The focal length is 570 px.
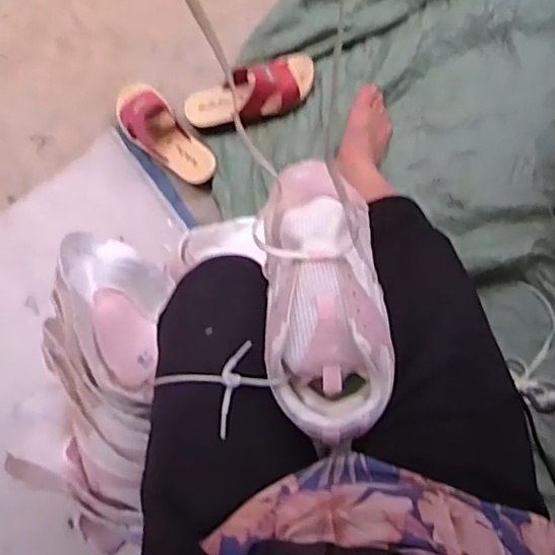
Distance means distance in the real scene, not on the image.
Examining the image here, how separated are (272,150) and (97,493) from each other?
0.578 meters

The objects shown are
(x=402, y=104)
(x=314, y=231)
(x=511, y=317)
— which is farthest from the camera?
(x=402, y=104)

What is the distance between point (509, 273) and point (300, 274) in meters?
0.472

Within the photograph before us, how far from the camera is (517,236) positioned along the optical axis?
33.82 inches

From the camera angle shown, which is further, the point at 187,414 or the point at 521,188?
the point at 521,188

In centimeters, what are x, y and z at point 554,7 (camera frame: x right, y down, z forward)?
(49.0, -47.9, 95.6)

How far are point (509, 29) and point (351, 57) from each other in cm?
28.7

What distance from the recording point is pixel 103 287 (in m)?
0.716

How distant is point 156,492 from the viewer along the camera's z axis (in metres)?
0.529

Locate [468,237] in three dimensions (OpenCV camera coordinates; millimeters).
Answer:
(307, -65, 880)

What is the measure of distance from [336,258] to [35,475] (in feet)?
1.386

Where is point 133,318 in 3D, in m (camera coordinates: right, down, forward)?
(-0.169, 0.050, 0.724)

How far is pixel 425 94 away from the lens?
3.203 ft

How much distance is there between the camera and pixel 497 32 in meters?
0.974

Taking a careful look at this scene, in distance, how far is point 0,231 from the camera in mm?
1026

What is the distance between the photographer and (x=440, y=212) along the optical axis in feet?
2.925

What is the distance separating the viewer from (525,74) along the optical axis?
38.01 inches

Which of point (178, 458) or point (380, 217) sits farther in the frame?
point (380, 217)

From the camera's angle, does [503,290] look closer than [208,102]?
Yes

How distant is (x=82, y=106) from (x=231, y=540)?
0.871 metres

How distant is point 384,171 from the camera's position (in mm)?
962

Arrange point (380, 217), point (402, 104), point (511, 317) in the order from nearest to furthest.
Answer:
point (380, 217), point (511, 317), point (402, 104)

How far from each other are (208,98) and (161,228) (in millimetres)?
238
